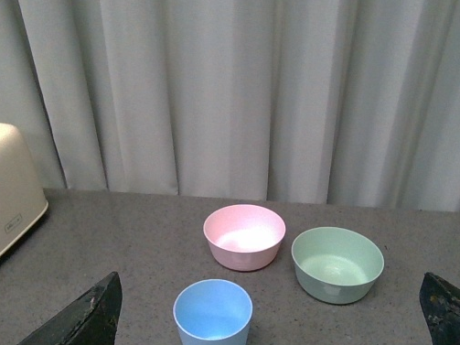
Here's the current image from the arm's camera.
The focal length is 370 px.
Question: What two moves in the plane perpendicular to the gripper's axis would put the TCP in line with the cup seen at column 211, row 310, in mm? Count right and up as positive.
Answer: (-33, -237)

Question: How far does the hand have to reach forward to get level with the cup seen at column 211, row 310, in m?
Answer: 0.211

